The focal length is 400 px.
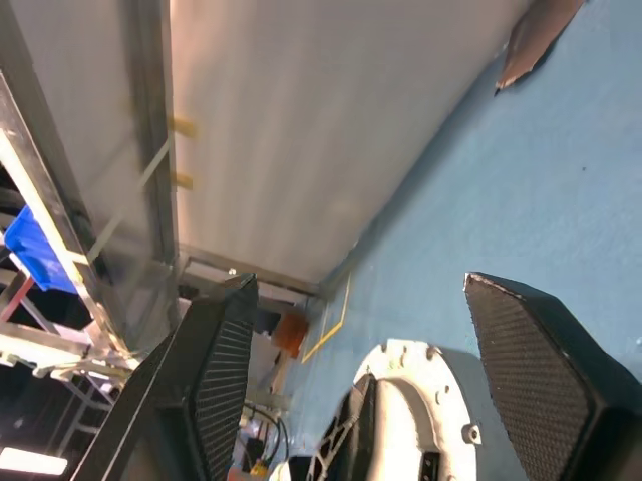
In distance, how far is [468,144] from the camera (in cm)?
53.6

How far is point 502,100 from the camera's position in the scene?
0.480m

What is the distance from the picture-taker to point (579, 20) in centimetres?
37.9

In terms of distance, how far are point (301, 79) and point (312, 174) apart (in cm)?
21.9

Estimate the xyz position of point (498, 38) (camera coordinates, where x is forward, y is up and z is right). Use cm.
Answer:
(54.2, 27.9, 24.8)

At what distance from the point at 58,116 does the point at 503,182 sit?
454 millimetres

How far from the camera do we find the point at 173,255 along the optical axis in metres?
0.990

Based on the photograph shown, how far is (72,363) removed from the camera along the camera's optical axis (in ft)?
2.827

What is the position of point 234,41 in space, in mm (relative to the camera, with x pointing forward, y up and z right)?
(613, 310, -129)

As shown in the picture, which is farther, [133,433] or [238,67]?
[238,67]

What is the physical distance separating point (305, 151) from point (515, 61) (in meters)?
0.405

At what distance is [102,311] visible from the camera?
691 millimetres

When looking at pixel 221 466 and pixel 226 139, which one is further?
pixel 226 139

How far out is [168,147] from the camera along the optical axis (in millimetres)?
691

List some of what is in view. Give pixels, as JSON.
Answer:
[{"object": "housing", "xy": [422, 400]}]

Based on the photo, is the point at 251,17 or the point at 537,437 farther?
the point at 251,17

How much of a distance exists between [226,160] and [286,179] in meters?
0.132

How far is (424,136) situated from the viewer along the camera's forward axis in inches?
27.96
